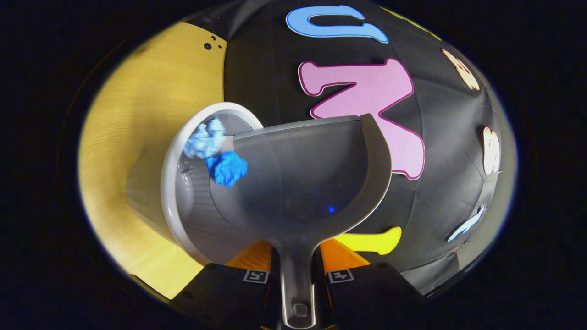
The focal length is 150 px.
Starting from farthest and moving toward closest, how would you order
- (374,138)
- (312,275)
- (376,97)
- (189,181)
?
(376,97)
(189,181)
(374,138)
(312,275)

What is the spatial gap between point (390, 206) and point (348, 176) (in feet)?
1.079

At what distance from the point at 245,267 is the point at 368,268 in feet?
0.261

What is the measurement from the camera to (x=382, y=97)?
0.278m

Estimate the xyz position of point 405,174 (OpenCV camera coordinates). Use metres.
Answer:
(0.301, 0.019, 0.314)

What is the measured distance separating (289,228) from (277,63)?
493 millimetres

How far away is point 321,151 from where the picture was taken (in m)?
0.158

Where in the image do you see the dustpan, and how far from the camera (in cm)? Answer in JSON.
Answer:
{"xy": [307, 183], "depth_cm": 15.4}

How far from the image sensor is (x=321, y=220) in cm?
13.9

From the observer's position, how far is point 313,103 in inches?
13.89

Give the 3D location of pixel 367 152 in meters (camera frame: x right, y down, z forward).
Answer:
(0.083, -0.021, 0.151)

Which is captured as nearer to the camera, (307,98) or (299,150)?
(299,150)

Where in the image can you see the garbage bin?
(172, 183)

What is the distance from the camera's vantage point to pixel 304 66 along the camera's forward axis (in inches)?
12.42

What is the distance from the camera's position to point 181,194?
19.2cm

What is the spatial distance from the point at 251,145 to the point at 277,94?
0.298 m

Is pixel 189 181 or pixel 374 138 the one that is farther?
pixel 189 181

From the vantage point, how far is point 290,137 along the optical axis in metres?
0.167

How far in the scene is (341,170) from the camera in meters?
0.151
